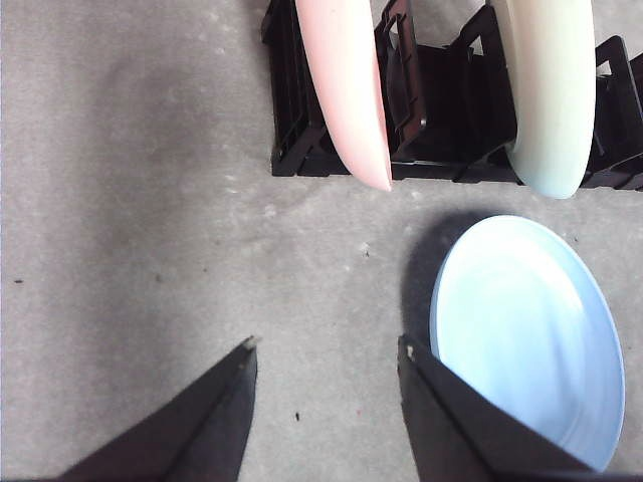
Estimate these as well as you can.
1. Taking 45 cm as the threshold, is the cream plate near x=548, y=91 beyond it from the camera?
no
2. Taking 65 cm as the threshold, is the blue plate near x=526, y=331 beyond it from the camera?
no
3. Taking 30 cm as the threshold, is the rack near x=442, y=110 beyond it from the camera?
yes
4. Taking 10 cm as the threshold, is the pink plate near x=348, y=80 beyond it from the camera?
yes
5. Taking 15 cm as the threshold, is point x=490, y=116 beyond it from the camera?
yes
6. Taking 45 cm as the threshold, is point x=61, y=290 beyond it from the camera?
no
